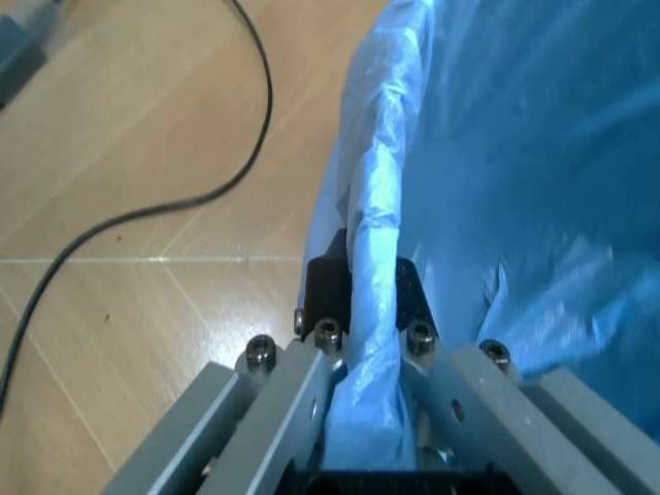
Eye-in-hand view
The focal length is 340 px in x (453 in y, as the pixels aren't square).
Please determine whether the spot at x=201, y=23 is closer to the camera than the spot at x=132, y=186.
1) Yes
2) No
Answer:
2
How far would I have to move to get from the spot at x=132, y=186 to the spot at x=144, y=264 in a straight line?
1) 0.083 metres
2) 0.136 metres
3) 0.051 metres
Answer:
1
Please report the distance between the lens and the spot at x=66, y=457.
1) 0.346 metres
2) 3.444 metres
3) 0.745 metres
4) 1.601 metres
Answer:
1
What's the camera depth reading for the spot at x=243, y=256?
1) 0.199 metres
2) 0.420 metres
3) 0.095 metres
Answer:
2
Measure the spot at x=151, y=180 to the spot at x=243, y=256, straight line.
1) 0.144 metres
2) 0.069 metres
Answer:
1
